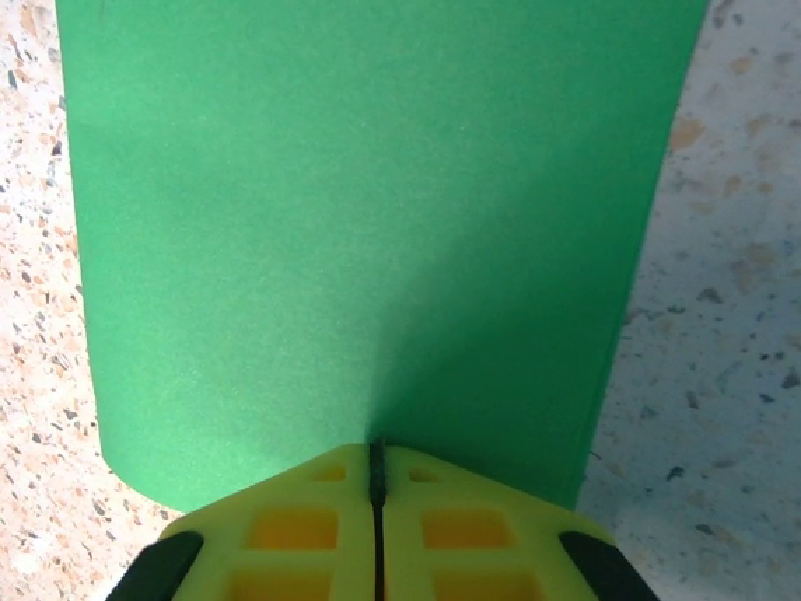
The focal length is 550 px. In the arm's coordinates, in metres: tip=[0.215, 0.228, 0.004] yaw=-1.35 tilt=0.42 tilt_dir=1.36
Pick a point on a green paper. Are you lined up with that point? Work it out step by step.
Green paper: pixel (367, 152)
Spot straight below the gripper: (380, 472)
Error right in the image ≈ -0.001 m
Error up in the image ≈ 0.054 m
Image right, in the arm's axes = (cos(yaw), sin(yaw)) = (cos(-1.35), sin(-1.35)) = (0.219, -0.976)
Image up, in the arm's axes = (-sin(yaw), cos(yaw)) = (0.976, 0.219)
Move = error right × image right + error up × image up = -0.001 × (0.219, -0.976) + 0.054 × (0.976, 0.219) = (0.052, 0.013) m
Target = tip + move = (0.215, 0.228) + (0.052, 0.013) = (0.267, 0.241) m
Length of the move = √(0.052² + 0.013²) = 0.054 m
Lined up (within 0.02 m)? 0.054 ≥ 0.02, so no
